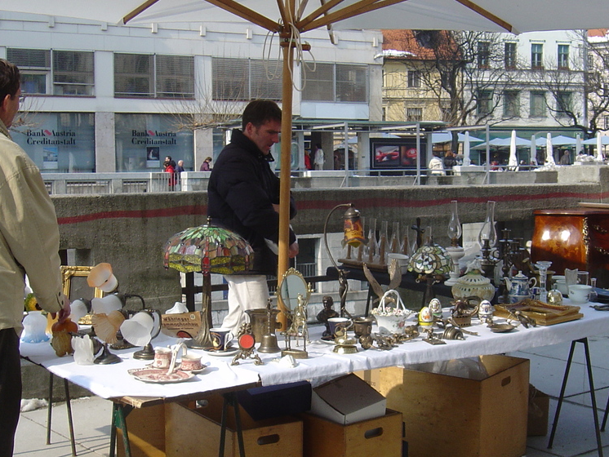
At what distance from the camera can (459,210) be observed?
7736 mm

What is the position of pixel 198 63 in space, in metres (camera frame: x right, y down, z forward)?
(-4.37, -6.82, 34.23)

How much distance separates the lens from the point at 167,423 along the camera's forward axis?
404cm

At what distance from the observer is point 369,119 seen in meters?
39.0

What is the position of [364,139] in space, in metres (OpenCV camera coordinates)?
(2.96, -4.39, 40.54)

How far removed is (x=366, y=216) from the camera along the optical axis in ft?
23.0

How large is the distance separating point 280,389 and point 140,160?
98.8ft

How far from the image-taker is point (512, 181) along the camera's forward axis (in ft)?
85.1

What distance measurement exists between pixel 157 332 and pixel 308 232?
9.70ft

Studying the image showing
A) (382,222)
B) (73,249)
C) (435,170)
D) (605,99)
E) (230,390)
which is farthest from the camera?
(605,99)

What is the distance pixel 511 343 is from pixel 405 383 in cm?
74

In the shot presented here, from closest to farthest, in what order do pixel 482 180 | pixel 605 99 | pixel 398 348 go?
pixel 398 348 < pixel 482 180 < pixel 605 99

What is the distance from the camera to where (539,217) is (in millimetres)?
7621

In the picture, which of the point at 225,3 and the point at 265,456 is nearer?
the point at 265,456

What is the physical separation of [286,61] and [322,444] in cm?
196

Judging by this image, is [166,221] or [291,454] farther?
[166,221]

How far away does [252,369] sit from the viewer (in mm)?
3284

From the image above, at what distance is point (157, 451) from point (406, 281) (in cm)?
183

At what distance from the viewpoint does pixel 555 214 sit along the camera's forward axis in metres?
7.41

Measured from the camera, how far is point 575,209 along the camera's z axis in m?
7.52

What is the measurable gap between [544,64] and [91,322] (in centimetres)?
5928

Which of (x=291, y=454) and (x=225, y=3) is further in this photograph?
(x=225, y=3)

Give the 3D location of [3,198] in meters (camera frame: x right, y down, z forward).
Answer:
(-1.15, -0.11, 3.14)
